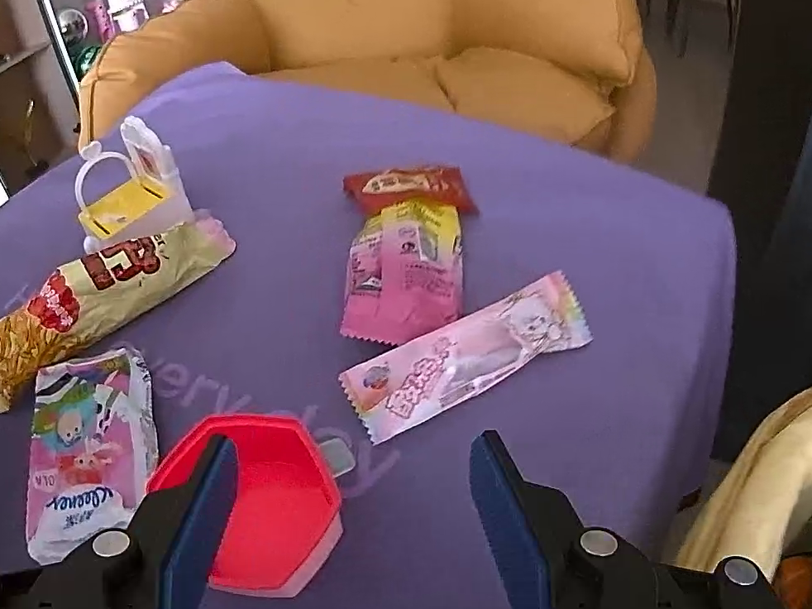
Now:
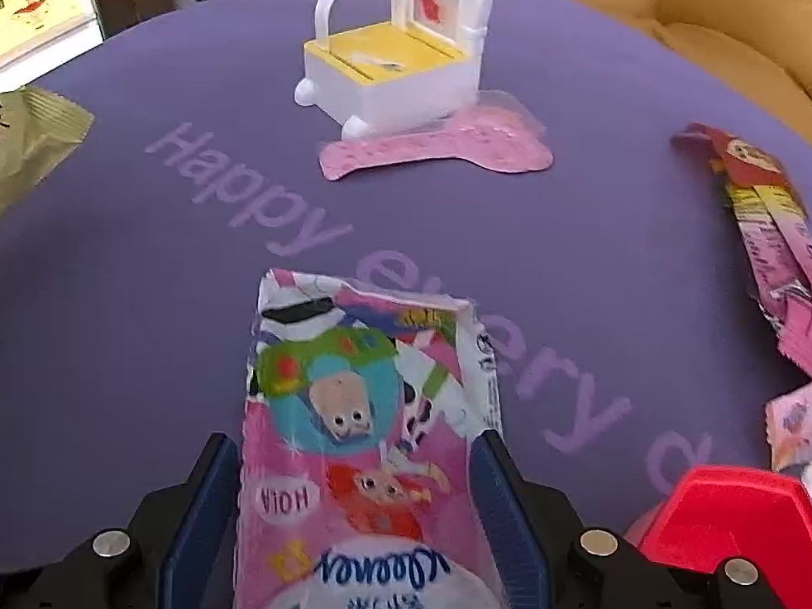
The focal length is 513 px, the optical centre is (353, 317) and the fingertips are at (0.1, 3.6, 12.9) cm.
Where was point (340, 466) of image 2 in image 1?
[67, 456]
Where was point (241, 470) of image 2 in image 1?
[35, 469]
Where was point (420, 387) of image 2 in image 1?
[104, 403]
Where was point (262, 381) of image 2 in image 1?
[38, 427]
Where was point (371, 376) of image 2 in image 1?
[82, 406]
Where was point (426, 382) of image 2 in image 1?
[107, 400]
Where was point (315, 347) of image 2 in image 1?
[61, 402]
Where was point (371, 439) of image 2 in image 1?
[82, 438]
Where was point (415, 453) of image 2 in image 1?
[103, 438]
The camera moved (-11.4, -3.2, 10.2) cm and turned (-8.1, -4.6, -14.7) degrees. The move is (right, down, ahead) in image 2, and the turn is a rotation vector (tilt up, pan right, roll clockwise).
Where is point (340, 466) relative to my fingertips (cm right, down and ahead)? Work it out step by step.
Match in image 1: (67, 456)
Lens distortion: too large to triangulate
Depth by eye: about 11.0 cm
Right of the camera = (x - centre x) * depth / focal length = (340 - 353) * 11.0 / 513 = -0.3 cm
Down from the camera = (y - centre y) * depth / focal length = (466 - 317) * 11.0 / 513 = 3.2 cm
Offset = (right, down, depth) - fingertips = (-0.3, 3.2, 11.0) - (0.1, 3.6, 12.9) = (-0.4, -0.4, -1.9) cm
Would the fingertips close on that exact spot? yes
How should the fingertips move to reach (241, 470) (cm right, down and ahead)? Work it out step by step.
Match in image 1: (35, 469)
Lens distortion: too large to triangulate
Depth by eye: about 11.1 cm
Right of the camera: about -2.5 cm
Down from the camera: about 3.5 cm
Offset = (right, down, depth) - fingertips = (-2.5, 3.5, 11.1) - (0.1, 3.6, 12.9) = (-2.6, -0.1, -1.8) cm
Would the fingertips close on that exact spot? maybe
